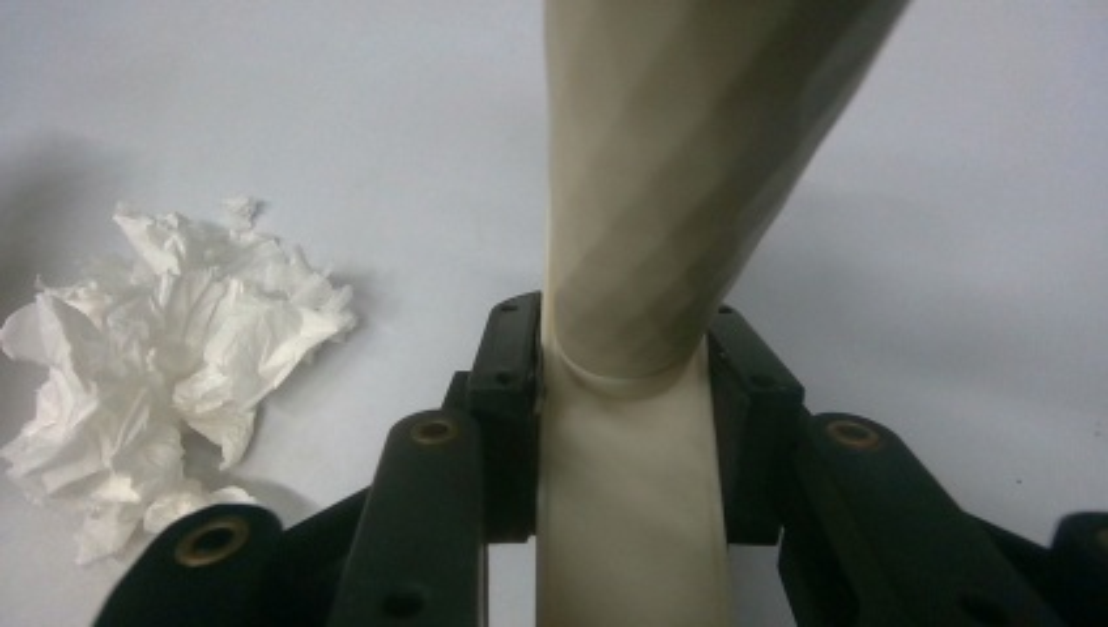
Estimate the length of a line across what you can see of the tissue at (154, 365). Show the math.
True size ≈ 8.4 cm
Endpoints: (74, 285), (242, 453)
Apparent size = √((242 - 74)² + (453 - 285)²) = 238 px
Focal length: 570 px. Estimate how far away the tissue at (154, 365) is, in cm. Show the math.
Depth = focal length × true size / apparent size = 570 × 8.4 / 238 = 20.1 cm
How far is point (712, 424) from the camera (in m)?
0.08
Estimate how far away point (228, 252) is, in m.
0.24
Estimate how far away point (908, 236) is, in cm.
17.5
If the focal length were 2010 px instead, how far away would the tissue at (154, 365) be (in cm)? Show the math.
Depth = focal length × true size / apparent size = 2010 × 8.4 / 238 = 70.9 cm
